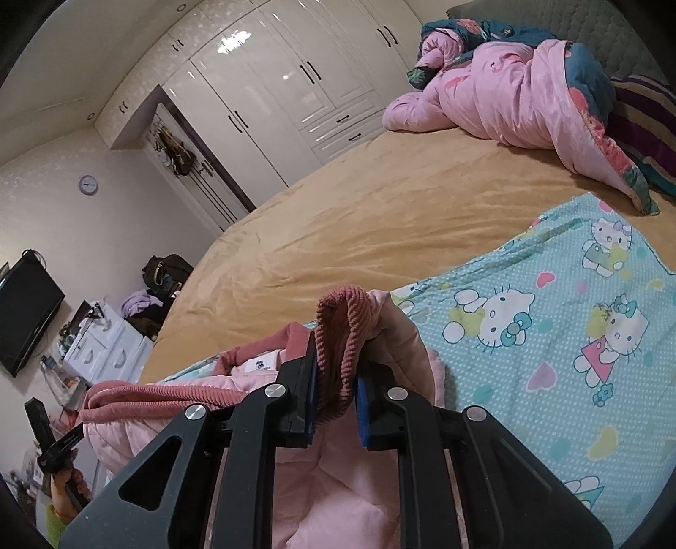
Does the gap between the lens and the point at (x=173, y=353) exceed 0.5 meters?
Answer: Yes
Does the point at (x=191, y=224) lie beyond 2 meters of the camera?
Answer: Yes
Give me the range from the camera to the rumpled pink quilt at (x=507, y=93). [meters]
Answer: 0.355 meters, roughly.
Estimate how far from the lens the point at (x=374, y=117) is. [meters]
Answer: The camera is 2.009 meters from the point at (x=374, y=117).
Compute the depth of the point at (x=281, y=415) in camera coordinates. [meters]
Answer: Its depth is about 0.071 meters.
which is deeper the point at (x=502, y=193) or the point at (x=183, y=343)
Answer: That would be the point at (x=183, y=343).
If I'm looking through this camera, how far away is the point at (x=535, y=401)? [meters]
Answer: 0.177 meters or so.
